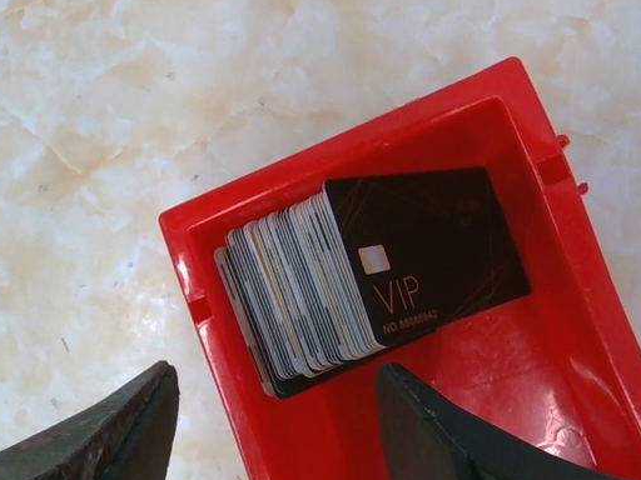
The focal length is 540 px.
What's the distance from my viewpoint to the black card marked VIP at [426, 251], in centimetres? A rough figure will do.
~18 centimetres.

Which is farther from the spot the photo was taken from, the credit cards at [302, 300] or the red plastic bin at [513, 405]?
The red plastic bin.

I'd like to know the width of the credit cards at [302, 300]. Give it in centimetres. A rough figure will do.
~6 centimetres.

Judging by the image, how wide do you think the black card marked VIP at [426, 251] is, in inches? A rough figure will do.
~2 inches.

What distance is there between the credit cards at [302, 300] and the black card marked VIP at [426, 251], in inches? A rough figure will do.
~2 inches.

